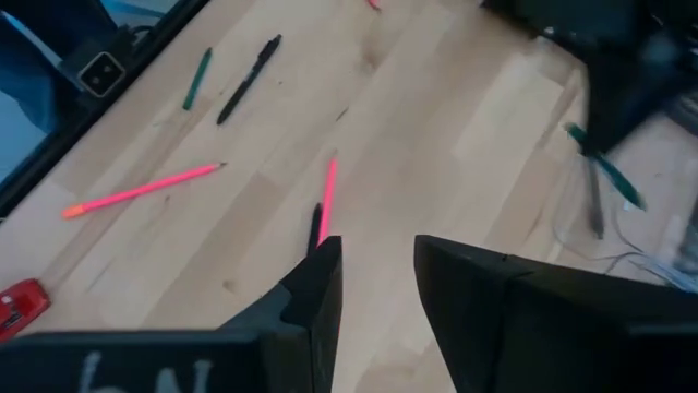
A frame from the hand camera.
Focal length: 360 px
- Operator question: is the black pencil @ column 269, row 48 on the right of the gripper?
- no
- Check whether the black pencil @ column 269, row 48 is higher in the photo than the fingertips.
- Yes.
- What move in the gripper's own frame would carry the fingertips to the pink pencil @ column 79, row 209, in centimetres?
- In the gripper's own frame, the offset from the fingertips to the pink pencil @ column 79, row 209 is 31.4 cm to the left, 9.6 cm down and 26.5 cm forward.
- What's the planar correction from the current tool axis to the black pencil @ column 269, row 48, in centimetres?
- Move 11.6 cm to the left and 7.3 cm up.
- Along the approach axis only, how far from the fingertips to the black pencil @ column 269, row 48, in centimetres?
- Close to 40.4 cm.
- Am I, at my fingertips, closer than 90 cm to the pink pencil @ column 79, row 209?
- yes
